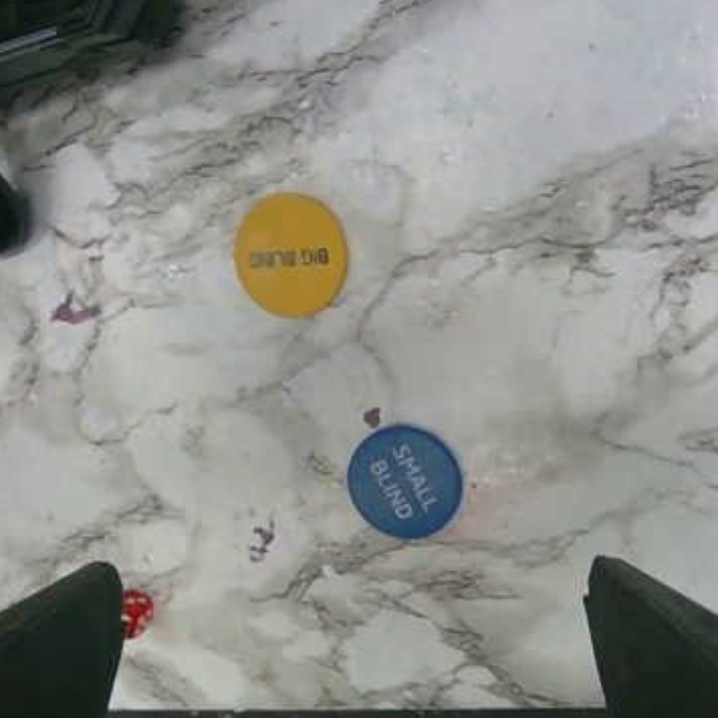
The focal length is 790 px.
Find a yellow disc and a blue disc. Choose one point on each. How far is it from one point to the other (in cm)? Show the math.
Yellow disc: pixel (291, 249), depth ~ 31.2 cm
Blue disc: pixel (404, 472), depth ~ 33.0 cm
Offset in the image plane ~ 9.9 cm
Depth offset = 33.0 - 31.2 = 1.8 cm
Total distance = sqrt(offset in the image plane**2 + depth offset**2) = sqrt(9.9**2 + 1.8**2) = 10.1 cm
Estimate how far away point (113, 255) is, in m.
0.34
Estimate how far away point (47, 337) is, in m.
0.37
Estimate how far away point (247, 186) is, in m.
0.31
